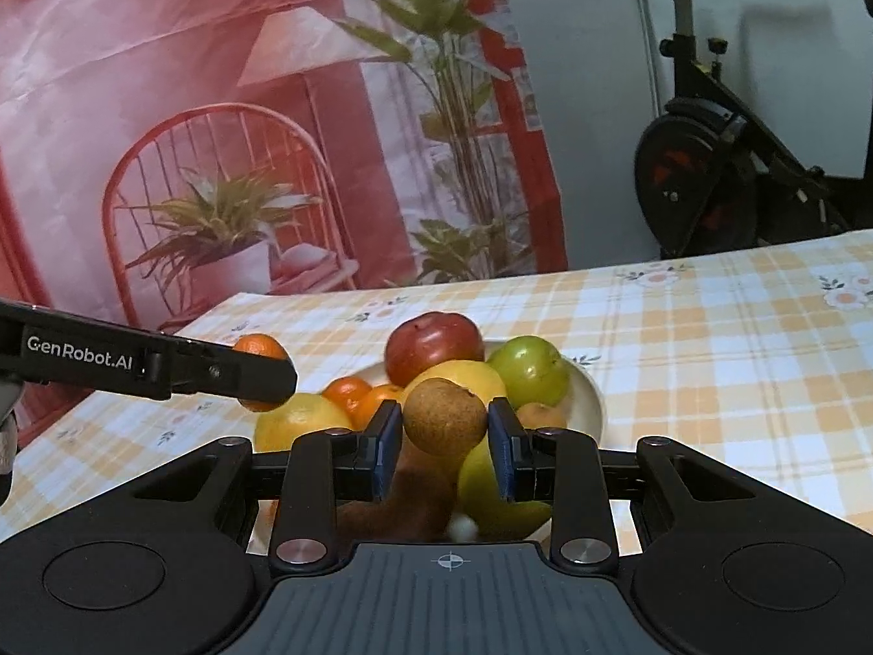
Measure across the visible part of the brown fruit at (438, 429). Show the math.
Physical span ≈ 2.2 cm
Edges: (427, 453), (460, 386)
Apparent span = √((460 - 427)² + (453 - 386)²) = 75 px
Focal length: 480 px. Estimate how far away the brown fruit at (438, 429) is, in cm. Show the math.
Depth = focal length × physical span / apparent span = 480 × 2.2 / 75 = 14.1 cm
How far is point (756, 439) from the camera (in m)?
0.194
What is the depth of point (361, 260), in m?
0.873
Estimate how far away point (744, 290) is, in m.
0.328
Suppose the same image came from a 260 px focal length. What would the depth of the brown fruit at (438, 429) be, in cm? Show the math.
Depth = focal length × physical span / apparent span = 260 × 2.2 / 75 = 7.6 cm
